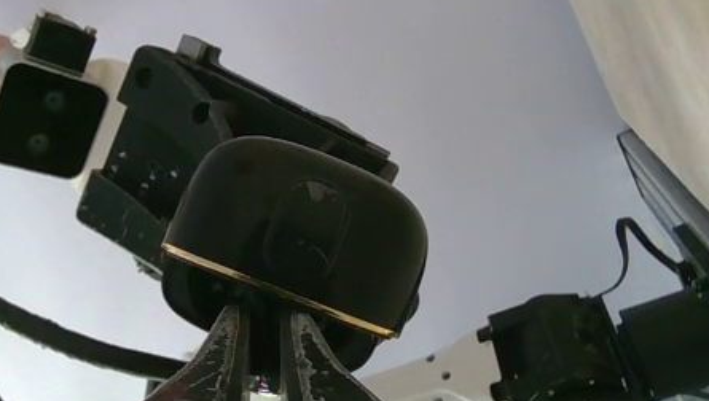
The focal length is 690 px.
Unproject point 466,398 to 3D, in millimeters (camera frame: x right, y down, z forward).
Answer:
(74, 135, 472)

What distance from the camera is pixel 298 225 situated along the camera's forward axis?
5.42 inches

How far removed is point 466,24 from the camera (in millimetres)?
715

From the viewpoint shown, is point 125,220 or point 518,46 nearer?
point 125,220

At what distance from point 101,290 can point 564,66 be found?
0.632 m

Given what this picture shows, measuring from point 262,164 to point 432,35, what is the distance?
0.612 meters

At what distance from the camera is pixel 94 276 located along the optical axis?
889mm

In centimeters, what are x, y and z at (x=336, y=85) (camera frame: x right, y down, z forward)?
(-2.1, -12.5, 75.3)

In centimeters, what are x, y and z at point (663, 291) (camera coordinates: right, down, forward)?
(33.3, 10.0, 77.8)

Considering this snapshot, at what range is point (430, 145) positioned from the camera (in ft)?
2.503

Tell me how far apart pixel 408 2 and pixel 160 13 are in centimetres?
27.1

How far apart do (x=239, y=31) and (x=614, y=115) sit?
1.312 ft

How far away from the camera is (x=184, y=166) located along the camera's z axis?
9.55 inches

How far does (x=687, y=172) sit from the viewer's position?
0.443 meters

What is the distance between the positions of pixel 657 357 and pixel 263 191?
39.1cm

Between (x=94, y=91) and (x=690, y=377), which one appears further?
(x=690, y=377)

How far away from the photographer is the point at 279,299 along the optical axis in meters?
0.139

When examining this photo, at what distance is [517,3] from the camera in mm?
701

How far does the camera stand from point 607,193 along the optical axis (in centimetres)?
75.7

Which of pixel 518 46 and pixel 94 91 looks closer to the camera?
pixel 94 91

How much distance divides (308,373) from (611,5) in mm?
409

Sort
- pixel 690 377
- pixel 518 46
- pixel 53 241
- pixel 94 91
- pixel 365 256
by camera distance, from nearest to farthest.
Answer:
pixel 365 256 → pixel 94 91 → pixel 690 377 → pixel 518 46 → pixel 53 241

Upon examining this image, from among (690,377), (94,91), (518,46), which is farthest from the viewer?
(518,46)
